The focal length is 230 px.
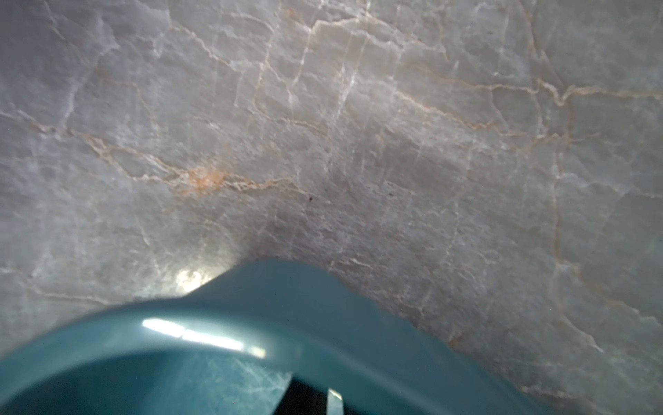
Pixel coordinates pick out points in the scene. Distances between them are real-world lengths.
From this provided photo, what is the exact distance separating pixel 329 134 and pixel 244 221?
0.048 metres

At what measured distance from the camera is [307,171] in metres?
0.095

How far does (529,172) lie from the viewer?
96 millimetres

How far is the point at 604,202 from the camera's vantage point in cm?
9.7

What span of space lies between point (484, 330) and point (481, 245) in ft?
0.114

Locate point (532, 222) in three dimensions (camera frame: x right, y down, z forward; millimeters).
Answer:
(83, 8, 97)

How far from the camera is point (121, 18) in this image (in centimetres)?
9.2

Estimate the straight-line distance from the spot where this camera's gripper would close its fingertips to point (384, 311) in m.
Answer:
0.023

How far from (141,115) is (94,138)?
0.021 m

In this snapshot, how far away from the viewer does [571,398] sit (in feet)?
0.333

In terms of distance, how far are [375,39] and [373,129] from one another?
33 millimetres

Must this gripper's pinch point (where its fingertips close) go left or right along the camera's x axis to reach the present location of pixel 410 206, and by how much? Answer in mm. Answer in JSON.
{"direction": "right", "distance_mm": 32}

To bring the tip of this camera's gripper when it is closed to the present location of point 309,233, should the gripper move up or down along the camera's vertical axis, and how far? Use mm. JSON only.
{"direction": "up", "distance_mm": 39}

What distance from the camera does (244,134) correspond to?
94 millimetres

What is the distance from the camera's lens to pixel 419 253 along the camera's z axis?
0.320 feet

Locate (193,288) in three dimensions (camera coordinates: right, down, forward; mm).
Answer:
(-58, 34, 98)

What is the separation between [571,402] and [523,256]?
0.214 ft

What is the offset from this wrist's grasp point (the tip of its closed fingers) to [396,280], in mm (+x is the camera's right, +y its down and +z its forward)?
(26, -20, 3)

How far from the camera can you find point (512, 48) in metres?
0.093

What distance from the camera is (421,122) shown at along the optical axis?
94 mm

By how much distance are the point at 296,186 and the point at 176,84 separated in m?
0.061

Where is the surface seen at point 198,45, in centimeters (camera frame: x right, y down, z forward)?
(-5.3, -5.8, 9.2)
